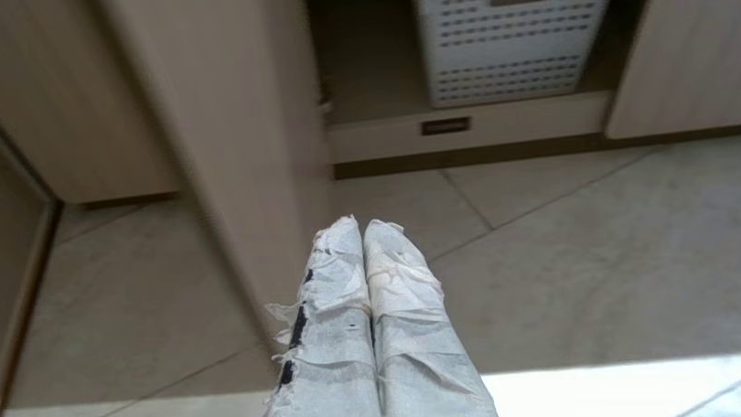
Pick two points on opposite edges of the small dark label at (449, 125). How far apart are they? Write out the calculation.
True span ≈ 7.0 cm
Endpoints: (421, 128), (469, 123)
Apparent span = √((469 − 421)² + (128 − 123)²) = 48 px
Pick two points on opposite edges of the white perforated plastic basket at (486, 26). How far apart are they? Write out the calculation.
True span ≈ 24.0 cm
Endpoints: (419, 30), (600, 21)
Apparent span = √((600 − 419)² + (30 − 21)²) = 181 px
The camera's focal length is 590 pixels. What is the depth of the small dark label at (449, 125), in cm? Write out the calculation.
Depth = focal length × true span ÷ apparent span = 590 × 7.0 ÷ 48 = 86.0 cm
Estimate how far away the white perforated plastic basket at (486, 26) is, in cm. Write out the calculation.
Depth = focal length × true span ÷ apparent span = 590 × 24.0 ÷ 181 = 78.2 cm
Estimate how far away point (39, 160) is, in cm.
88.8
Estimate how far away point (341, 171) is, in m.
0.958
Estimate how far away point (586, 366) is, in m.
0.741
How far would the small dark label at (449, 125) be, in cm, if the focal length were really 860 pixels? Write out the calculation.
Depth = focal length × true span ÷ apparent span = 860 × 7.0 ÷ 48 = 125.4 cm
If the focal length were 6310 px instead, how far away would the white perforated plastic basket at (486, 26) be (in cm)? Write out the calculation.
Depth = focal length × true span ÷ apparent span = 6310 × 24.0 ÷ 181 = 836.7 cm
